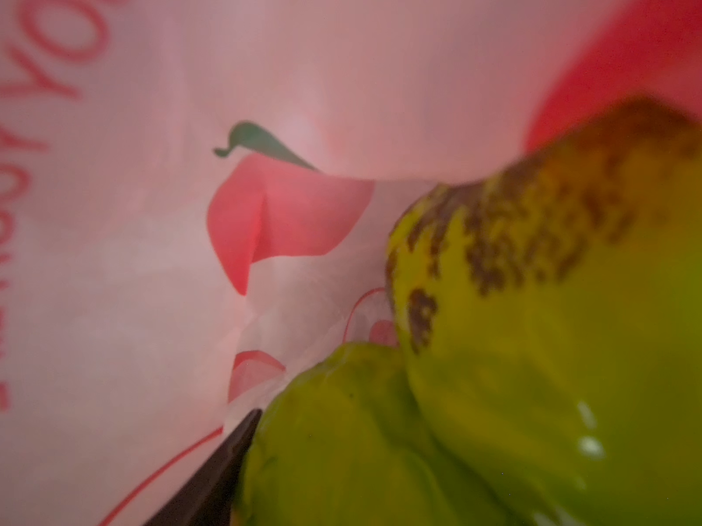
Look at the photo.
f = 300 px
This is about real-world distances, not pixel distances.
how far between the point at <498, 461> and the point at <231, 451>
around 2.4 inches
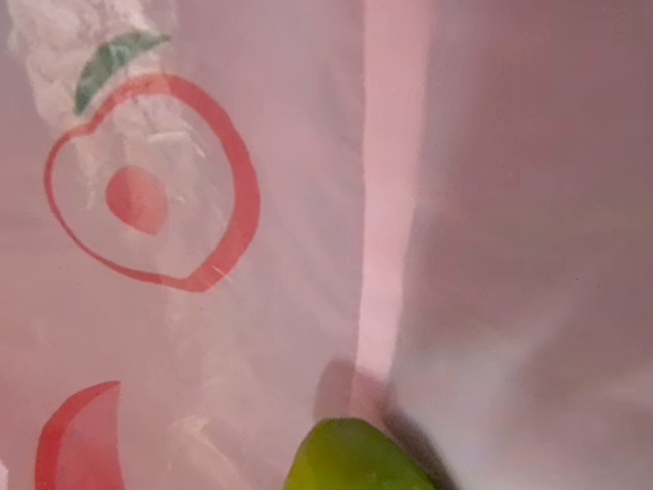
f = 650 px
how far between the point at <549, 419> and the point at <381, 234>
around 1.8 inches
